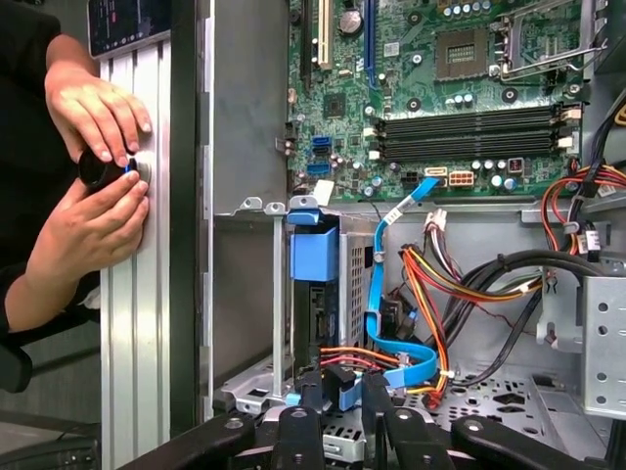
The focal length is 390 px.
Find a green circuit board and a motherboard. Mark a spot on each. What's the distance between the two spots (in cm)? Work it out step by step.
Green circuit board: at (418, 31), depth ≈ 33.3 cm
Motherboard: at (409, 90), depth ≈ 33.6 cm
Offset across the image ≈ 5.0 cm
Depth offset = 33.6 - 33.3 = 0.3 cm
Distance = sqrt(offset across the image^2 + depth offset^2) = sqrt(5.0^2 + 0.3^2) = 5.0 cm
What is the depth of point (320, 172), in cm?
36.3
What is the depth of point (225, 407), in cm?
22.9
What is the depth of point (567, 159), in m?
0.293
